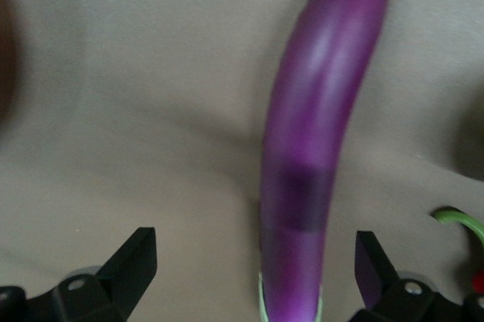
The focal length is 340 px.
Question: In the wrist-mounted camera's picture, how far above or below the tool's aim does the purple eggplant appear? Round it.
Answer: Up: 5 centimeters.

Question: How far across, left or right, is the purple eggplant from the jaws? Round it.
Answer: Right: 3 centimeters.

